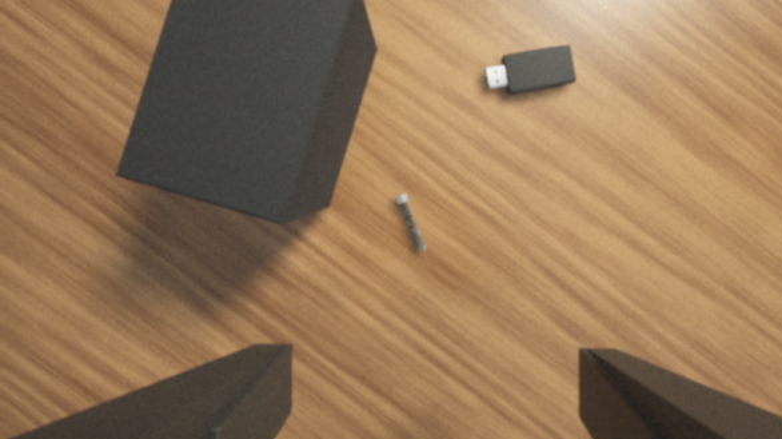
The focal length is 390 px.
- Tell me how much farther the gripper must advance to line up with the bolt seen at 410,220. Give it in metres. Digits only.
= 0.049
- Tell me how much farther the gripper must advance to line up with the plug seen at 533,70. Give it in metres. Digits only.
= 0.049
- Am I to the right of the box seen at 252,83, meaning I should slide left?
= yes
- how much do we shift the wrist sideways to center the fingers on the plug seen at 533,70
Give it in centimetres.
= 3.6 to the right
